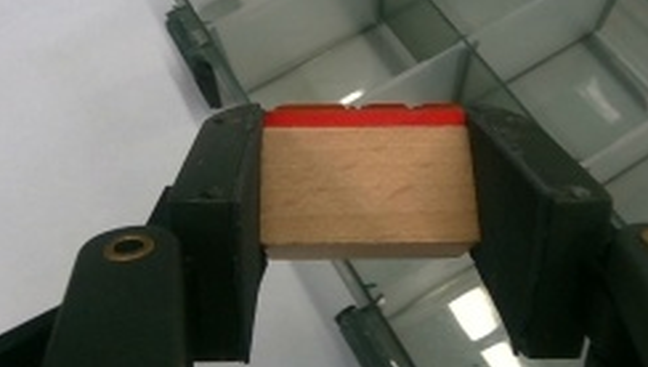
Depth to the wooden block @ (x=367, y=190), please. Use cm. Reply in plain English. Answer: From the lens, the wooden block @ (x=367, y=190) is about 9.6 centimeters away.
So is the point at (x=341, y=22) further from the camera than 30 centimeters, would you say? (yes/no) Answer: No
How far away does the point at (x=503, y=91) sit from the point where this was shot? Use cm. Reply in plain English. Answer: Looking through the camera, the point at (x=503, y=91) is about 16.3 centimeters away.
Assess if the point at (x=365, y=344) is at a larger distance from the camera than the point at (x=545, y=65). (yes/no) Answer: No
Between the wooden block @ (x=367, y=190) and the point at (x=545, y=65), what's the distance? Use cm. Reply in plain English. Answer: As the crow flies, the wooden block @ (x=367, y=190) to the point at (x=545, y=65) is 14.1 centimeters.
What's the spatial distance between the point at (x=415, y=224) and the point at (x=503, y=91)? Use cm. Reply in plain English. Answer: The distance separating the point at (x=415, y=224) and the point at (x=503, y=91) is roughly 8.4 centimeters.
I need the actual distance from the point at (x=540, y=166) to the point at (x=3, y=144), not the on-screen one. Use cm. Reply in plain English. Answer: Taking depth into account, the point at (x=540, y=166) and the point at (x=3, y=144) are 20.6 centimeters apart.
